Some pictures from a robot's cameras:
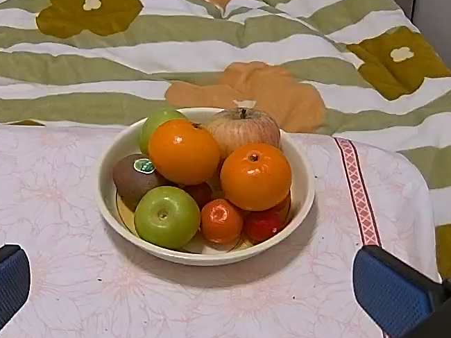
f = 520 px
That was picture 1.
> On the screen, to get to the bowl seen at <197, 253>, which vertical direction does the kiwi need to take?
down
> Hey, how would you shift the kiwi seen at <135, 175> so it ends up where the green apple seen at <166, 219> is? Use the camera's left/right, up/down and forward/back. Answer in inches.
1.1 right, 1.2 down, 1.9 back
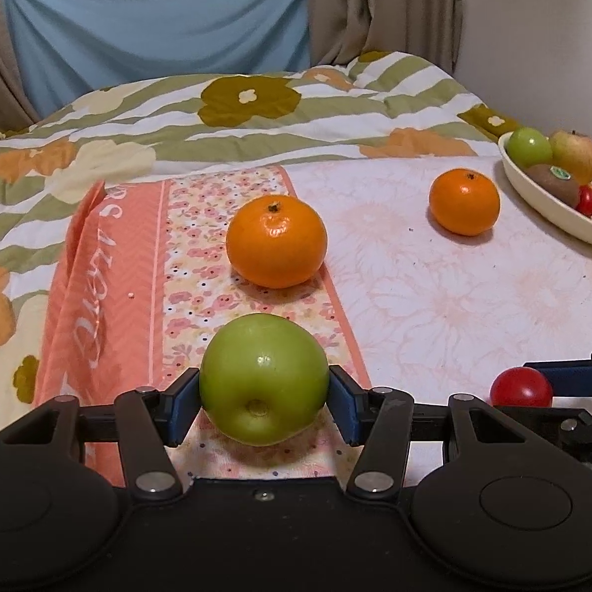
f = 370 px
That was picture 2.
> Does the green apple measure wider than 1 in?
Yes.
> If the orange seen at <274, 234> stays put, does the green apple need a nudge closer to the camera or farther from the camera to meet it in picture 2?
farther
